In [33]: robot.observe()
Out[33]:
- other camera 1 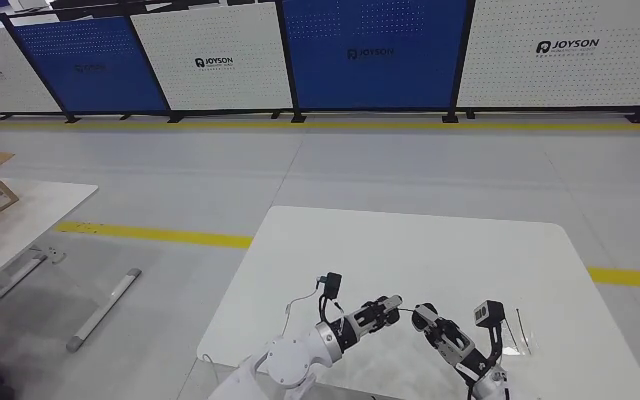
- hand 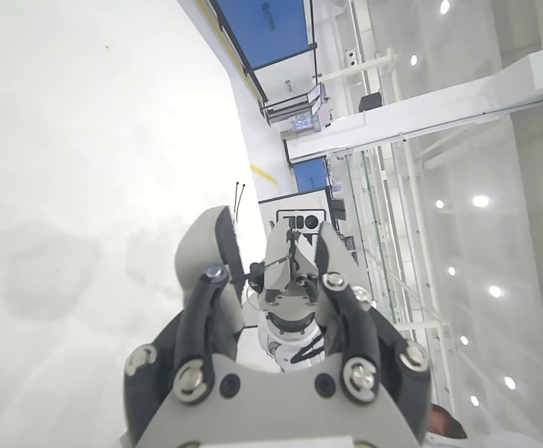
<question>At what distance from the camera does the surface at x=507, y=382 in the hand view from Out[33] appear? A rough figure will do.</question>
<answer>3.07 meters.</answer>
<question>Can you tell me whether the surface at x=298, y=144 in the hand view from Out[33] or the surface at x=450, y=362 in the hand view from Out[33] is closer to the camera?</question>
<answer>The surface at x=298, y=144 in the hand view from Out[33].</answer>
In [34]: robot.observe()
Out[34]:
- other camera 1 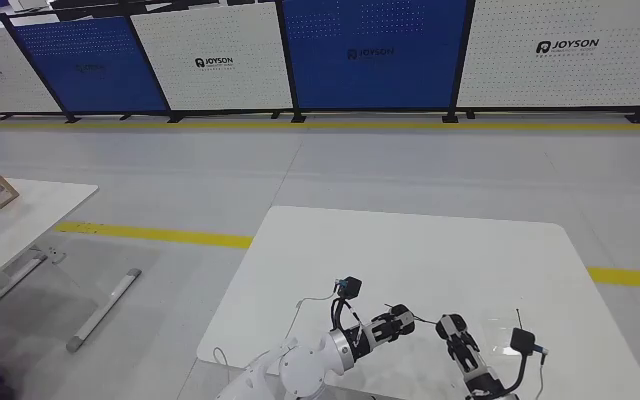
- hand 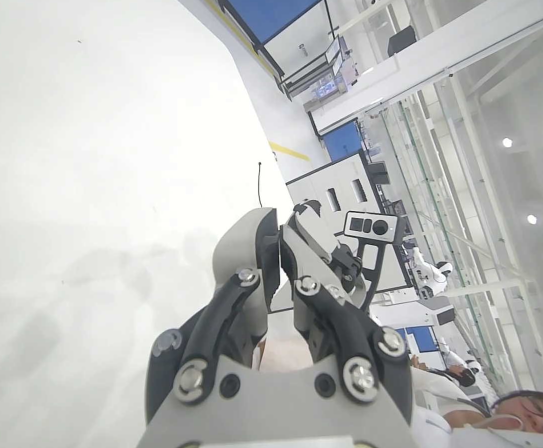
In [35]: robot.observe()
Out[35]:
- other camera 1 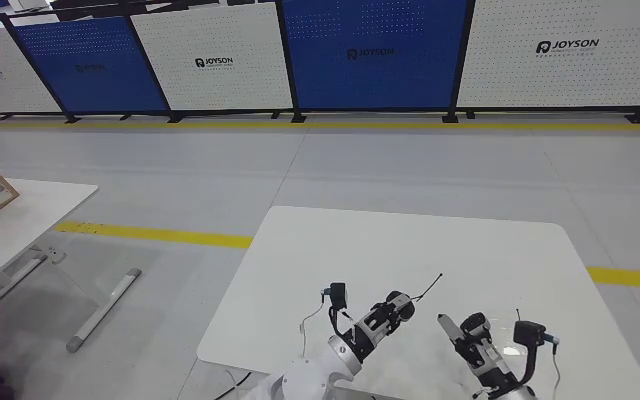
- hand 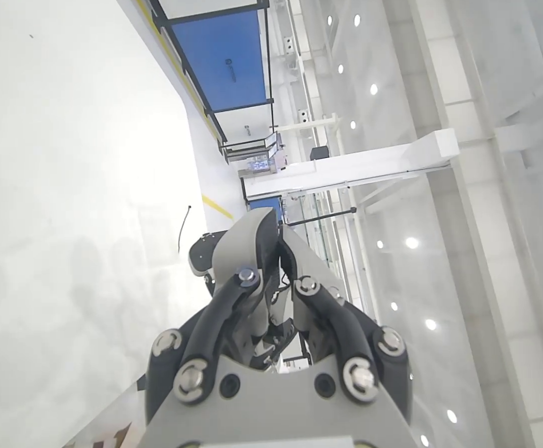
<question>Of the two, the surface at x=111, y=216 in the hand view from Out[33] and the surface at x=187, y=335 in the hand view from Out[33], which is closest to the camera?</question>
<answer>The surface at x=187, y=335 in the hand view from Out[33].</answer>
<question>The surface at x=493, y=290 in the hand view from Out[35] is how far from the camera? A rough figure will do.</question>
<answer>2.54 meters.</answer>
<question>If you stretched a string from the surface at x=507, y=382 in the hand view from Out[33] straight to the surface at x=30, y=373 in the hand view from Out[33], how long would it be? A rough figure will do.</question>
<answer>4.97 meters.</answer>
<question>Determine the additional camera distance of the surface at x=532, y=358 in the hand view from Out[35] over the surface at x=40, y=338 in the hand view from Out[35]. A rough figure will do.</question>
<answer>2.21 meters.</answer>
